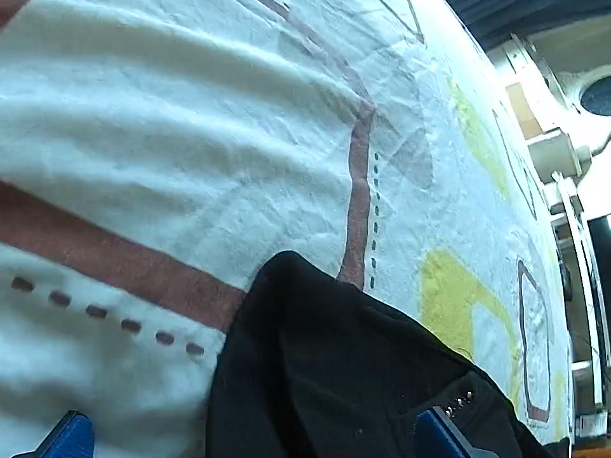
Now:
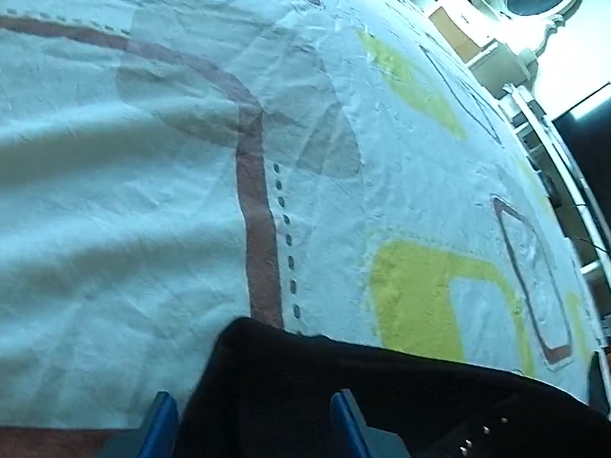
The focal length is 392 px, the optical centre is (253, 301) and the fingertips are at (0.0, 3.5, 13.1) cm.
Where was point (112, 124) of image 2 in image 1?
[278, 70]
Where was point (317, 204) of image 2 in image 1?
[398, 196]
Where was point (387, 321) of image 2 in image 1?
[428, 305]
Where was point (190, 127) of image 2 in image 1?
[327, 98]
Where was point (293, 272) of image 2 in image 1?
[376, 235]
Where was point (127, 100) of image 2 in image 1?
[284, 57]
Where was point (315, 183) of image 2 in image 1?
[400, 181]
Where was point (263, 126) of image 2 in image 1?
[373, 122]
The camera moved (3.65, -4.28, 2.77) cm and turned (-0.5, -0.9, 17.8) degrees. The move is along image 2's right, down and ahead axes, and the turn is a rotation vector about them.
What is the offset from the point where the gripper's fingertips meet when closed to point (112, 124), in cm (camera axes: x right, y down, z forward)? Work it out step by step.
In image 1: (278, 70)
Lens distortion: too large to triangulate
Depth by eye ≈ 14.8 cm
Right of the camera ≈ -6.1 cm
Down from the camera ≈ -7.6 cm
From the fingertips = (right, down, depth) - fingertips = (-6.1, -7.6, 14.8) - (0.0, 3.5, 13.1) = (-6.1, -11.1, 1.7) cm
Between the fingers? no
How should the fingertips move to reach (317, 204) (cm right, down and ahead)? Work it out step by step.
In image 1: (398, 196)
Lens distortion: too large to triangulate
Depth by eye ≈ 20.0 cm
Right of the camera ≈ 3.3 cm
Down from the camera ≈ -5.1 cm
From the fingertips = (right, down, depth) - fingertips = (3.3, -5.1, 20.0) - (0.0, 3.5, 13.1) = (3.3, -8.6, 6.9) cm
Between the fingers? no
